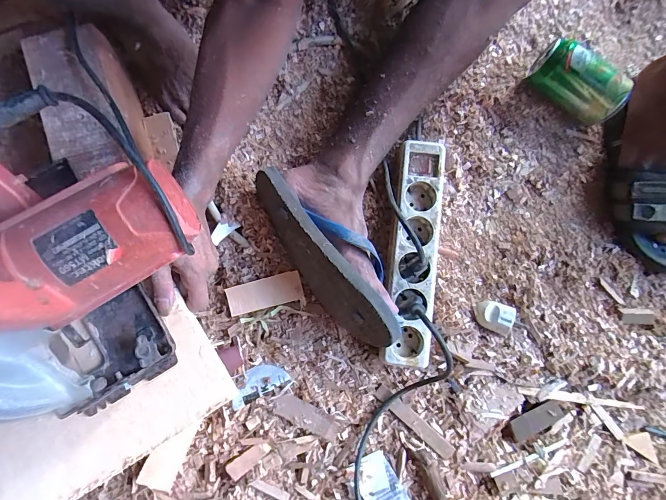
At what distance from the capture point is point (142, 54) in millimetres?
460

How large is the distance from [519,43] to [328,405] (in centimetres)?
57.4

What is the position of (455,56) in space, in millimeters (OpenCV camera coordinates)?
(146, -231, 415)

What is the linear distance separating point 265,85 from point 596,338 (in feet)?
1.61

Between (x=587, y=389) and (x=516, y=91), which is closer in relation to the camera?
(x=587, y=389)

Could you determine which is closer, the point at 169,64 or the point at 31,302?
the point at 31,302

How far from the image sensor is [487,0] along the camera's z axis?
0.40 meters

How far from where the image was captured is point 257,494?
42.0cm

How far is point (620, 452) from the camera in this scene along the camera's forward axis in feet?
1.44

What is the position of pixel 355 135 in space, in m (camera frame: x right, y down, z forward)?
(0.027, -0.142, 0.432)

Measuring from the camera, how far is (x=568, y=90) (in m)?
0.47

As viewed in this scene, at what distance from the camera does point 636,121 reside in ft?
1.53

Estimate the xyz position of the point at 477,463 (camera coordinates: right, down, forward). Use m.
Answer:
(0.176, 0.261, 0.427)

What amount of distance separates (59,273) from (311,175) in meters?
0.27

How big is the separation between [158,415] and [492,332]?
15.84 inches

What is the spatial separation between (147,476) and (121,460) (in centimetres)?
6.7

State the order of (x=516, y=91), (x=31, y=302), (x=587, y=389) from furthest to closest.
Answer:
(x=516, y=91) > (x=587, y=389) > (x=31, y=302)

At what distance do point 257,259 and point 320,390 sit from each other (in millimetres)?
186

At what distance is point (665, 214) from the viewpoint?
435mm

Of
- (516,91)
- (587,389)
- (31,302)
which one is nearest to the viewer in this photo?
(31,302)

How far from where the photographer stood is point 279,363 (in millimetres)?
443

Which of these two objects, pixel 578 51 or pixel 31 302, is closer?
pixel 31 302

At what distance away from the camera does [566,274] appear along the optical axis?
0.47 m
